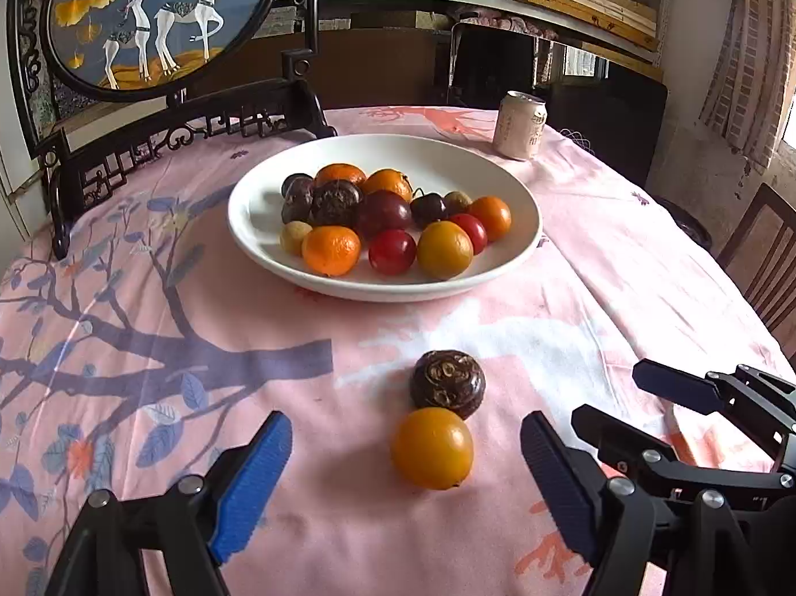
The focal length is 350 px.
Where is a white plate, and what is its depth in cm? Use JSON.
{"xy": [440, 167], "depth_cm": 34.7}
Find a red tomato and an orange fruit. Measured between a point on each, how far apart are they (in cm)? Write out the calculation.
Red tomato: at (393, 250), depth ≈ 22.2 cm
Orange fruit: at (329, 247), depth ≈ 21.2 cm
Difference across the image ≈ 3.9 cm
Depth difference = 22.2 - 21.2 = 1.0 cm
Distance = √(difference across the image² + depth difference²) = √(3.9² + 1.0²) = 4.0 cm
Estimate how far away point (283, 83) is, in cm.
37.4
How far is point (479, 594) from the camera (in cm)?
11.8
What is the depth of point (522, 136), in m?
0.401
